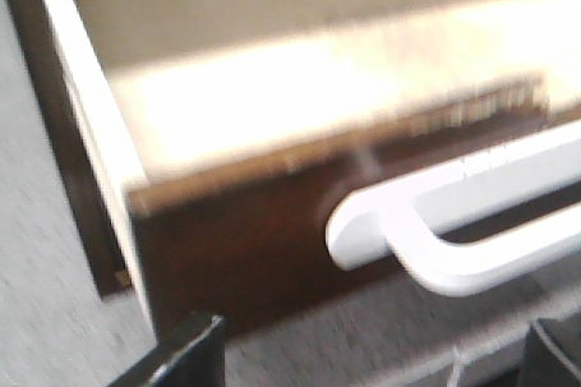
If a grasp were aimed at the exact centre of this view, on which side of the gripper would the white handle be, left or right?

Right.

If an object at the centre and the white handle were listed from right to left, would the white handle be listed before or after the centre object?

Before.

